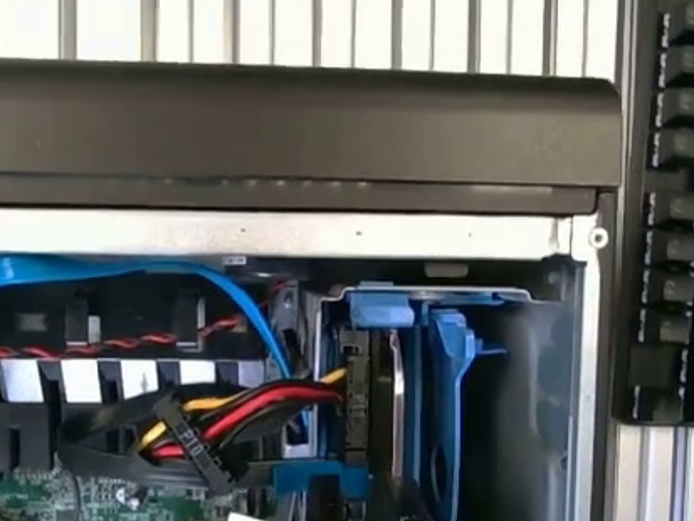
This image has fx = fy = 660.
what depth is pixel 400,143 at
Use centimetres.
about 16.5 centimetres
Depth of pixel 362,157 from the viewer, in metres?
about 0.163 metres
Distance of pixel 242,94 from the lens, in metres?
about 0.162 metres
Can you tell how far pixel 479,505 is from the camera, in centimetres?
about 24.2 centimetres
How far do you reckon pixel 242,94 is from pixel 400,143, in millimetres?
about 40 millimetres
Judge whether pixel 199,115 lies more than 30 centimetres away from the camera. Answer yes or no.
no
